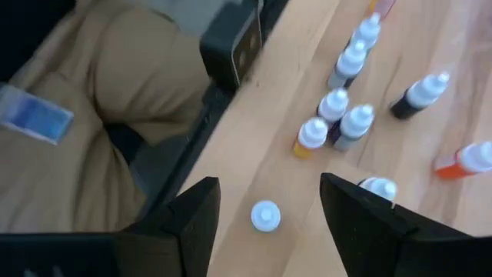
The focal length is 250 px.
[request] is the tiny white-capped plastic bottle at [458, 165] left of the jaws
Format: JSON
[reply] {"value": false}
[request] Given the gripper's current pointing direction, how far ahead of the fingertips is the tiny white-capped plastic bottle at [458, 165] in cm? Format: JSON
[reply] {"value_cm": 5.3}
